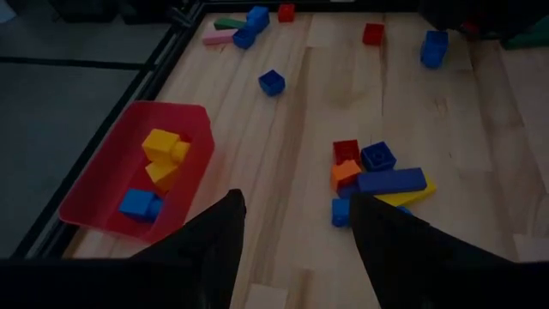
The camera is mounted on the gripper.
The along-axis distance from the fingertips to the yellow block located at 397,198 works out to 19 centimetres.
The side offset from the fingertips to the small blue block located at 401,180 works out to 14 centimetres to the right.
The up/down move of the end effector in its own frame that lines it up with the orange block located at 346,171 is 8 centimetres down.
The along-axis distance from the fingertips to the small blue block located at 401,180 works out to 20 centimetres.
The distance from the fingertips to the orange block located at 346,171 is 24 centimetres.
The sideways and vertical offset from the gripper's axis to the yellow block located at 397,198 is 13 centimetres to the right and 10 centimetres down.
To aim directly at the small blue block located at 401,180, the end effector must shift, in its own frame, down.
